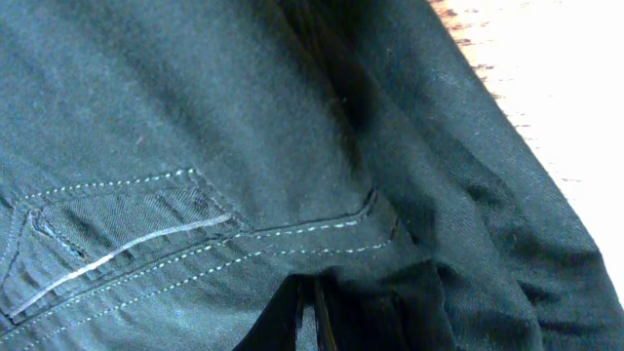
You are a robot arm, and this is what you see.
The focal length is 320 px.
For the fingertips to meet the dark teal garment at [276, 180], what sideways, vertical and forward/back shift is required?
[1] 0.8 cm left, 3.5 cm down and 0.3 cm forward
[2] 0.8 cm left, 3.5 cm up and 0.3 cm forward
2
